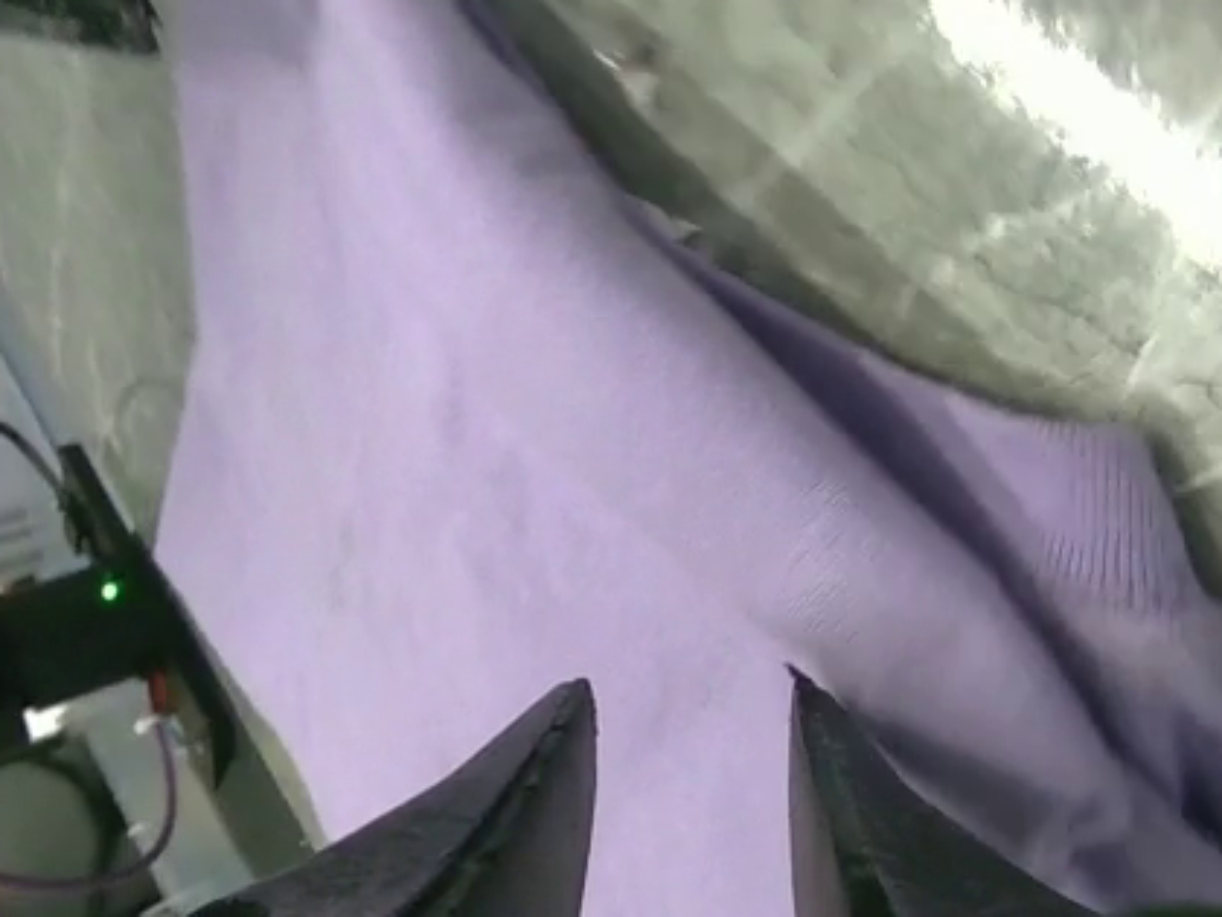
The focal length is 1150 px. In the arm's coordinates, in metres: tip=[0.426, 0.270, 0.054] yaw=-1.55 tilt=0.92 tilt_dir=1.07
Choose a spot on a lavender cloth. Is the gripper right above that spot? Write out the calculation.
Lavender cloth: at (504, 449)
Going straight down, the gripper lands at: (784, 664)
Gap right in the picture ≈ -0.077 m
Gap up in the picture ≈ 0.010 m
Picture right, in the arm's axes = (cos(yaw), sin(yaw)) = (cos(-1.55), sin(-1.55)) = (0.021, -1.000)
Picture up, in the arm's axes = (-sin(yaw), cos(yaw)) = (1.000, 0.021)
Move = gap right × picture right + gap up × picture up = -0.077 × (0.021, -1.000) + 0.010 × (1.000, 0.021) = (0.008, 0.077) m
New position = tip + move = (0.426, 0.270) + (0.008, 0.077) = (0.434, 0.347) m
Distance to move = √(0.008² + 0.077²) = 0.077 m
Lined up (within 0.02 m)? 0.077 ≥ 0.02, so no
